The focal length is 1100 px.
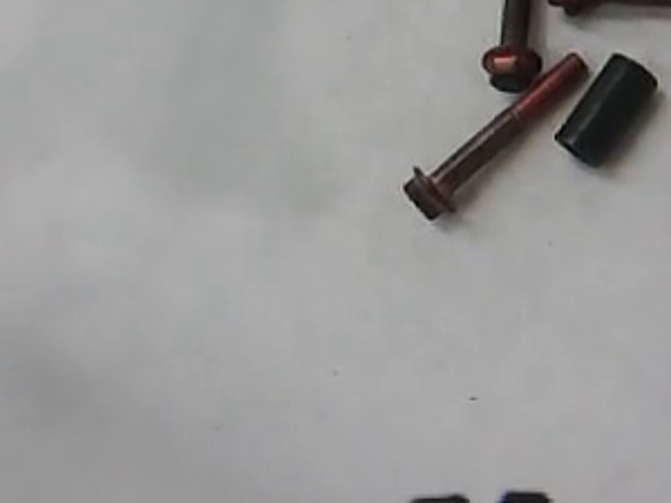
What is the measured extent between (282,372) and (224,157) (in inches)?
3.61

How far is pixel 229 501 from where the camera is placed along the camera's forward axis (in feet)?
1.27

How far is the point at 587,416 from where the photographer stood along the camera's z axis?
0.33 metres

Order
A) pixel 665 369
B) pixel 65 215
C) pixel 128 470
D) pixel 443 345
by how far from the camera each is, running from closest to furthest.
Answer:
pixel 665 369
pixel 443 345
pixel 128 470
pixel 65 215

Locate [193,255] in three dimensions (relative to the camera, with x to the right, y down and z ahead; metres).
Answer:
(-0.053, 0.002, 0.427)

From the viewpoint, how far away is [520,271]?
0.36 meters

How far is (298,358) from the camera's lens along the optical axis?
1.283 ft

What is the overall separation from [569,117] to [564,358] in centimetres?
7.8

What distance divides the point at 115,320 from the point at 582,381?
0.19 meters

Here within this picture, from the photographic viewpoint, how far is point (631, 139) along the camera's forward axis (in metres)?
0.35

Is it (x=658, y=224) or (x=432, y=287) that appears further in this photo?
(x=432, y=287)

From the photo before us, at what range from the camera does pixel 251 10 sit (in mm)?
446

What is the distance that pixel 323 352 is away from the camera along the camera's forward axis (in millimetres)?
387

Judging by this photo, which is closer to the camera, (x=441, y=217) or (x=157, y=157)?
(x=441, y=217)

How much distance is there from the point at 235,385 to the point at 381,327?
60 millimetres

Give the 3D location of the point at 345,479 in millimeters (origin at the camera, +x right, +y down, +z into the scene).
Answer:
(4, 76, 369)

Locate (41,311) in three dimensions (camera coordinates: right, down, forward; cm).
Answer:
(-11.5, 2.4, 45.6)

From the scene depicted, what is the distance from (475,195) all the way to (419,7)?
81mm

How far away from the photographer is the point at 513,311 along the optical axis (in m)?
0.36

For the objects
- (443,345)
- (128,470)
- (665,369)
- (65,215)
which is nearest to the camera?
(665,369)

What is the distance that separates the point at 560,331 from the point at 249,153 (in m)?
0.15

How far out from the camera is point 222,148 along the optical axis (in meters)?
0.43

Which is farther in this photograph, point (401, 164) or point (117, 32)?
point (117, 32)
